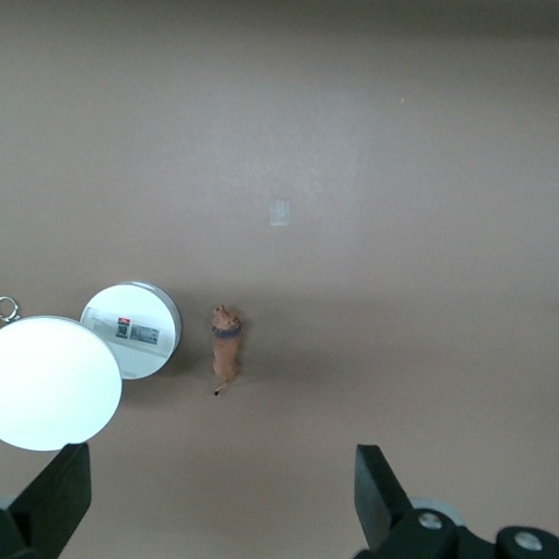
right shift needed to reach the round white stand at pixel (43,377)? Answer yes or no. No
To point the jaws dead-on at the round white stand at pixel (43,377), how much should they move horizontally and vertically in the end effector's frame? 15.9 centimeters left and 3.1 centimeters down.
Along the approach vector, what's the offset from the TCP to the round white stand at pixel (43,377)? 19.7 centimeters forward.
